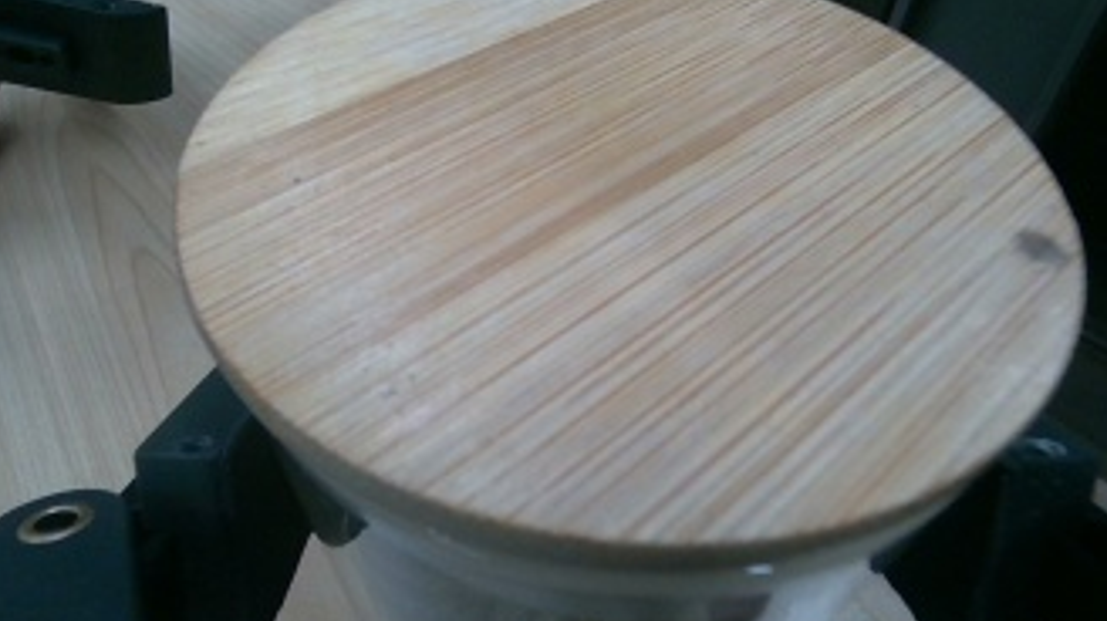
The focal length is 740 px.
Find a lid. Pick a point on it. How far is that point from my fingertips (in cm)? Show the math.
Where the fingertips would meet: pixel (570, 356), depth ≈ 11.2 cm
Lid: pixel (622, 244), depth ≈ 6.0 cm
Forward = object depth − fingertip depth = 6.0 − 11.2 = -5.2 cm
Right of the fingertips ≈ 0.0 cm
Down from the fingertips ≈ -1.2 cm
Total distance = √(forward² + right² + down²) = √((-5.2)² + 0.0² + (-1.2)²) = 5.3 cm
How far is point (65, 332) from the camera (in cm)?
22.4
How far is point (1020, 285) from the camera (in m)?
0.06
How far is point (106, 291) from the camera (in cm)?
23.6
